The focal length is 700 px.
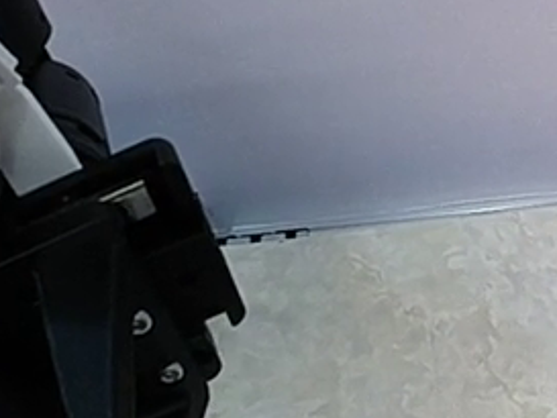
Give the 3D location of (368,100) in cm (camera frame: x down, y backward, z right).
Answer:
(-8.2, -52.4, 6.8)

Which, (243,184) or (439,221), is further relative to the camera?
(243,184)

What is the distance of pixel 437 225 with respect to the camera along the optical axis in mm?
539

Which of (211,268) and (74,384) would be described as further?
(211,268)

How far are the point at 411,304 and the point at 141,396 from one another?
0.35 m

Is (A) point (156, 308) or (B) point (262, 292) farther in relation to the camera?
(B) point (262, 292)

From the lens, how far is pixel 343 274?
0.52 meters

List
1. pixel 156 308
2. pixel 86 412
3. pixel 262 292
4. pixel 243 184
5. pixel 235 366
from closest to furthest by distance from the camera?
pixel 86 412 → pixel 156 308 → pixel 235 366 → pixel 262 292 → pixel 243 184

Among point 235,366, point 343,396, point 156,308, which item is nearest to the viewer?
point 156,308

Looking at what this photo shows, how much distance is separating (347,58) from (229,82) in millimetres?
90

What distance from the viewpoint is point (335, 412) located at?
17.26 inches

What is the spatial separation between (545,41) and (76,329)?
17.60 inches

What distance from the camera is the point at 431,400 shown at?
0.43 m

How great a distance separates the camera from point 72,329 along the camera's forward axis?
0.462 ft

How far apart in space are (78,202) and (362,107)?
38.5cm

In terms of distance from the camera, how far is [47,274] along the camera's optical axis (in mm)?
149

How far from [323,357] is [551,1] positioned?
302 millimetres

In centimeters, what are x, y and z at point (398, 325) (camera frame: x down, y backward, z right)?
(8.1, -47.8, 8.4)

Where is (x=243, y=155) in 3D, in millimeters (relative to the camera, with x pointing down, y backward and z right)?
(-43, -564, -28)

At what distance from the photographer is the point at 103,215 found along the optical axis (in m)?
0.16

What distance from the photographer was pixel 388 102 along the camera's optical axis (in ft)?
1.72

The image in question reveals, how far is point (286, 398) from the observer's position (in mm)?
452

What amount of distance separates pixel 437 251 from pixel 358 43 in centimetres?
16.6
